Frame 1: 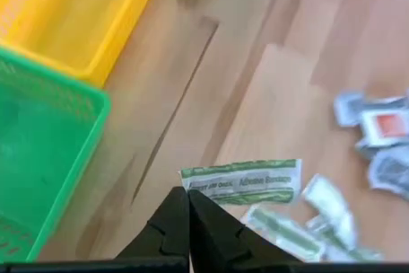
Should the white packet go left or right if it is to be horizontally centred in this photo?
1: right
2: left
2
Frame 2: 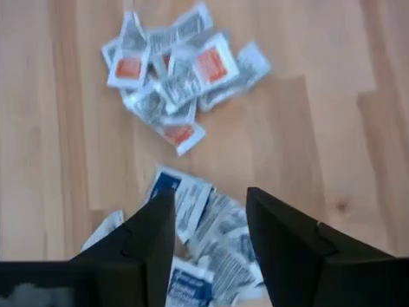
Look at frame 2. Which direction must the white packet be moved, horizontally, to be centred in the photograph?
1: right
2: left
1
